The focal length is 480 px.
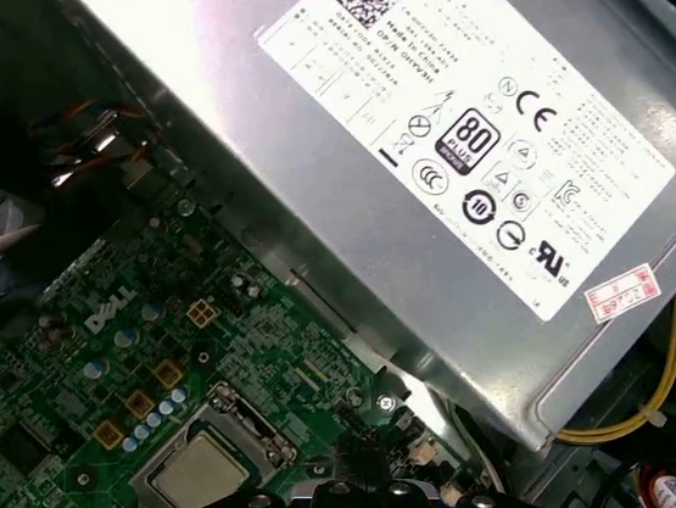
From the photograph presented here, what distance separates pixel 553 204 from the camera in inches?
3.82

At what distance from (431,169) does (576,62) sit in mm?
39

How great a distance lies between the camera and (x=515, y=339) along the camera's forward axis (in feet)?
0.307

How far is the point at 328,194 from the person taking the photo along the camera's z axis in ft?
0.303

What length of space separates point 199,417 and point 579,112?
19.5cm

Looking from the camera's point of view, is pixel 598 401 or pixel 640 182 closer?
pixel 640 182

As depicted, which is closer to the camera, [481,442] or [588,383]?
[588,383]

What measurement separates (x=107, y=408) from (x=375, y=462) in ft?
0.494

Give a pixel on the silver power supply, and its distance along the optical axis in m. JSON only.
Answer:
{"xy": [465, 150], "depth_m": 0.096}

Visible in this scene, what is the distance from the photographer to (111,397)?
0.719 feet

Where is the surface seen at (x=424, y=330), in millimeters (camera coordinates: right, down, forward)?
(17, 15, 92)

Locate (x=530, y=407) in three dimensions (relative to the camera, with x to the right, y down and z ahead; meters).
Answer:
(0.037, 0.030, 0.093)

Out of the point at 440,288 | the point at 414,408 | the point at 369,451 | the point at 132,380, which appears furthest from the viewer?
the point at 414,408

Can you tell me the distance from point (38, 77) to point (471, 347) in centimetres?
14.7

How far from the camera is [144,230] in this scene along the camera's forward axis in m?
0.228

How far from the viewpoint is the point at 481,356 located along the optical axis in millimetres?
93

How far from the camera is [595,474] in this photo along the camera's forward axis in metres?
0.245

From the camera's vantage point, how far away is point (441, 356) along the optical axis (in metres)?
0.092
